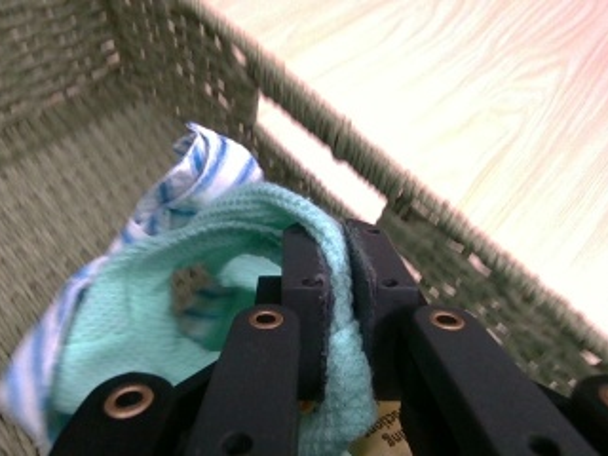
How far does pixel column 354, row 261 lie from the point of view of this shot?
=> Depth: 0.095 meters.
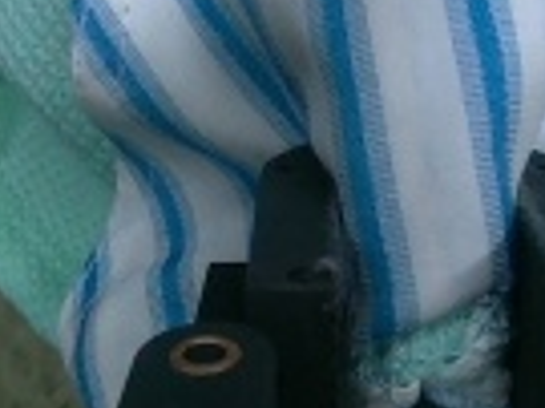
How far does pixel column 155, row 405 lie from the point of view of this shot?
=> Depth: 0.066 meters.
